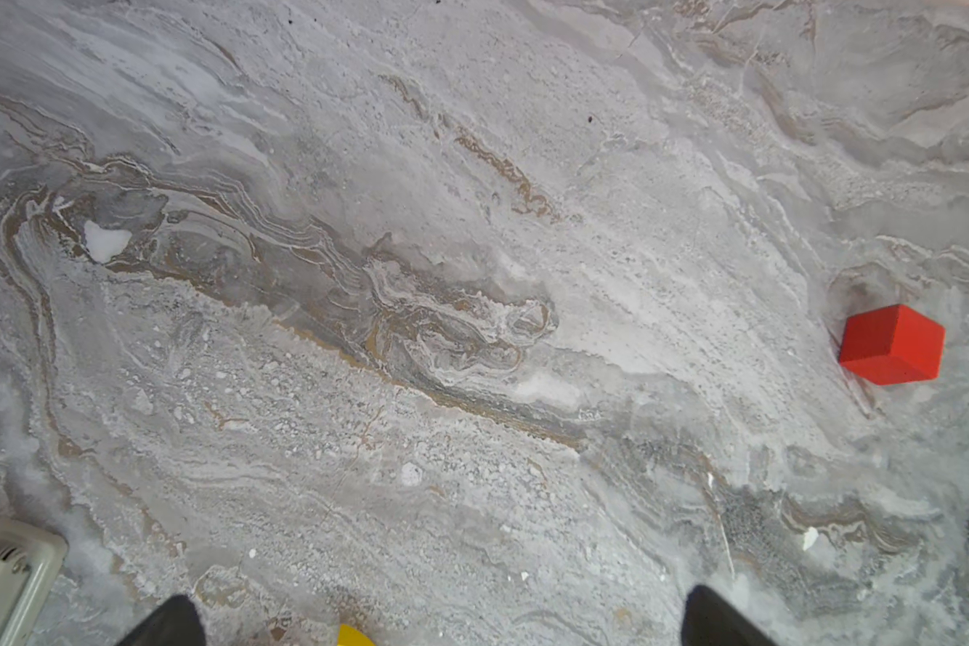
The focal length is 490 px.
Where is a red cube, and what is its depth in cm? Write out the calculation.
Pixel: (891, 345)
Edges: (885, 384), (899, 305)
Span in pixels = sqrt((899 - 885)^2 + (384 - 305)^2) = 80 px
Actual span: about 4.2 cm
Distance = focal length * actual span / span in pixels = 490 * 4.2 / 80 = 25.7 cm
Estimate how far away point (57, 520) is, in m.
0.21
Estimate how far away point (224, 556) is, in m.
0.21
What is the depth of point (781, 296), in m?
0.28
